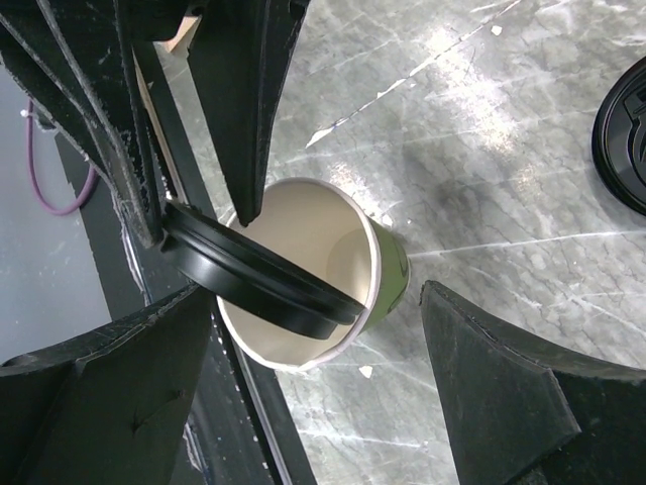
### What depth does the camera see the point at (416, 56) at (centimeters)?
28.0 centimeters.

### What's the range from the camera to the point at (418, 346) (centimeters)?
26.5 centimeters.

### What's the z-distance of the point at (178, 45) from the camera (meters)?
0.384 meters.

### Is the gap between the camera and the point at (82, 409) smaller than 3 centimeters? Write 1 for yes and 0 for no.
0

